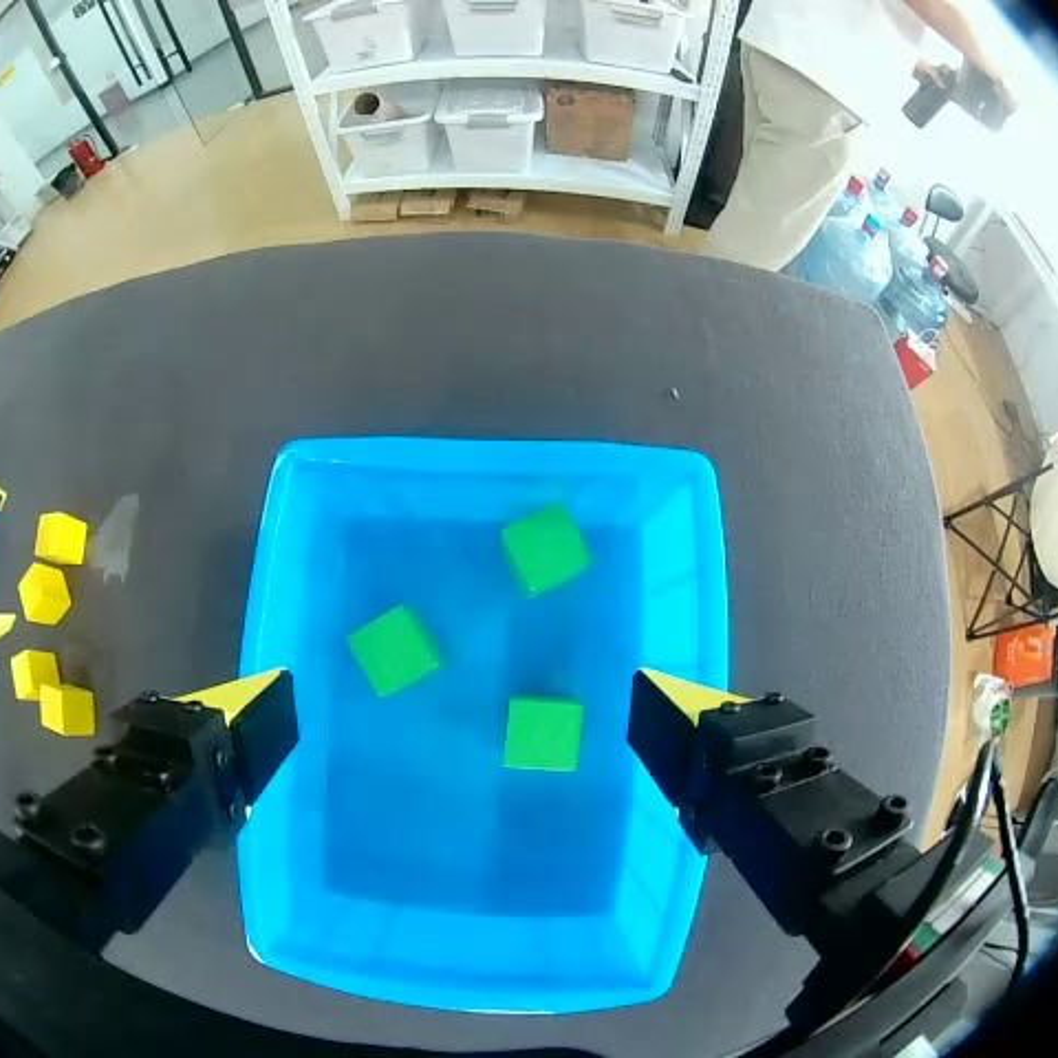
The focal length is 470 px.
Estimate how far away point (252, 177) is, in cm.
152.1
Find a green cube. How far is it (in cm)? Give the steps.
Position in the image: (393, 649)
Opposite edges: (376, 620), (414, 683)
Span in the image = √((414 − 376)² + (683 − 620)²) = 74 px
Real span ≈ 3.1 cm
Depth = focal length × real span ÷ span in the image = 470 × 3.1 ÷ 74 = 19.7 cm
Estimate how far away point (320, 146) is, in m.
1.025
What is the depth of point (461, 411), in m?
0.251
